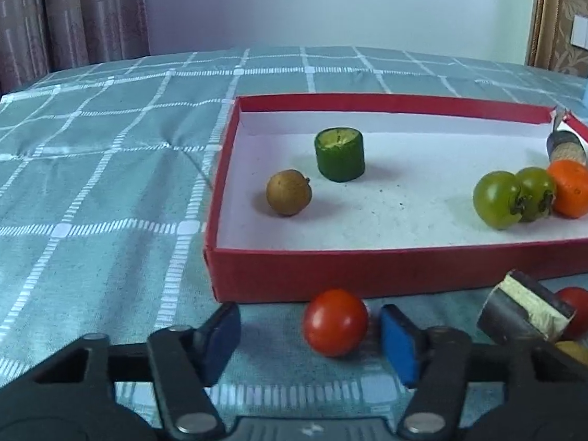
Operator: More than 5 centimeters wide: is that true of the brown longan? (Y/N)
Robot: N
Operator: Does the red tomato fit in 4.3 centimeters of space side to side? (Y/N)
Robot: Y
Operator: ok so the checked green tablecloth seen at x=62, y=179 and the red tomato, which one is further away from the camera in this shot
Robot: The checked green tablecloth
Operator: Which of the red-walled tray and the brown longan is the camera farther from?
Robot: The brown longan
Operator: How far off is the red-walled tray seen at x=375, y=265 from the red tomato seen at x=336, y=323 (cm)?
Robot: 3.3 centimeters
